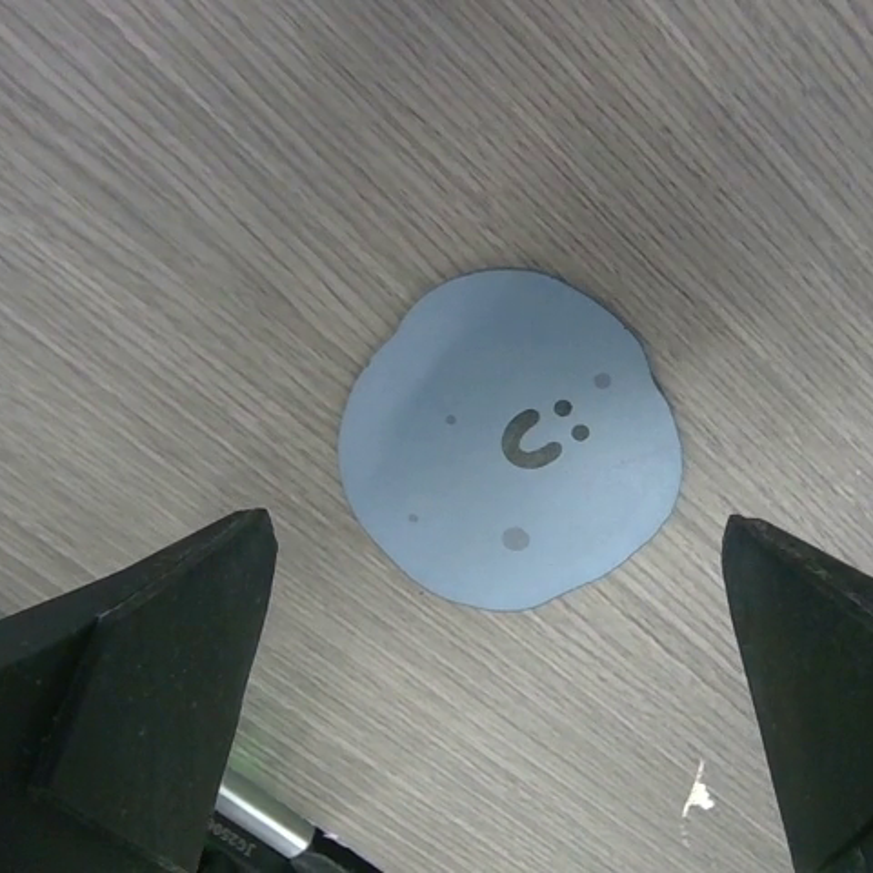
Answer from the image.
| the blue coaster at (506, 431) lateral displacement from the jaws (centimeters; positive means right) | +0.3 |
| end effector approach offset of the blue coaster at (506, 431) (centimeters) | 4.1 |
